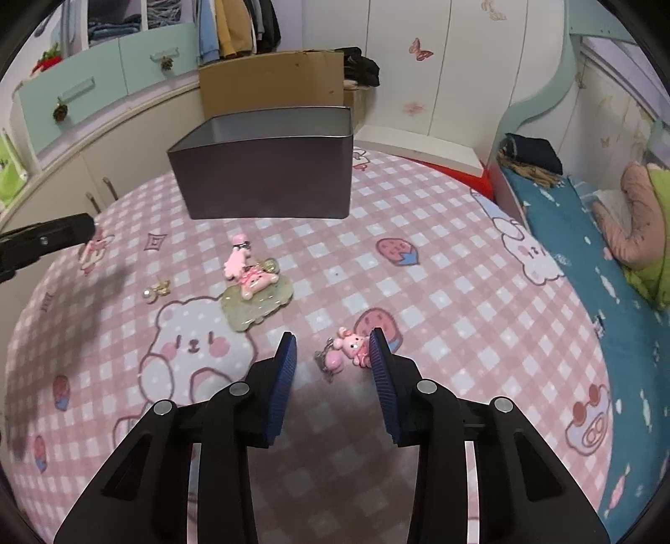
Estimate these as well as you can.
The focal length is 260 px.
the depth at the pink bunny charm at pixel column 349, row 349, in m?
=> 0.131 meters.
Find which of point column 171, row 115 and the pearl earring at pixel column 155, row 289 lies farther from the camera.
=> Point column 171, row 115.
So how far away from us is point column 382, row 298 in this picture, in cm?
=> 15.4 centimeters.
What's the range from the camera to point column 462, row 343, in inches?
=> 5.3 inches.
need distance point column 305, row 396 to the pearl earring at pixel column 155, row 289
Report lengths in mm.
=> 130 millimeters.
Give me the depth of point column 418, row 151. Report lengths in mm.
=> 1046 millimeters.
